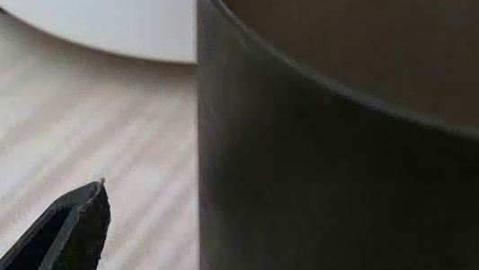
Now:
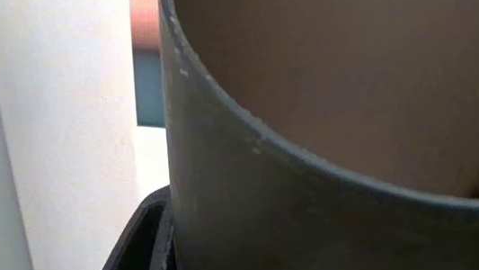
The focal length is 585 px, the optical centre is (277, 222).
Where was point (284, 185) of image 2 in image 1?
on the gripper
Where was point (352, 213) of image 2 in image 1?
on the gripper
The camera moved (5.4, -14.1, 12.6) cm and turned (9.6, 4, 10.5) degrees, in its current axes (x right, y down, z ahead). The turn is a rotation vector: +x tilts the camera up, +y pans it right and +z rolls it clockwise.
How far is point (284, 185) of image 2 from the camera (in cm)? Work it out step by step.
Match in image 1: it moves with the camera, so can't triangulate
Depth ≈ 8.2 cm
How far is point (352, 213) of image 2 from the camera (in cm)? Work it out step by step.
Match in image 1: it moves with the camera, so can't triangulate
Depth ≈ 8.0 cm
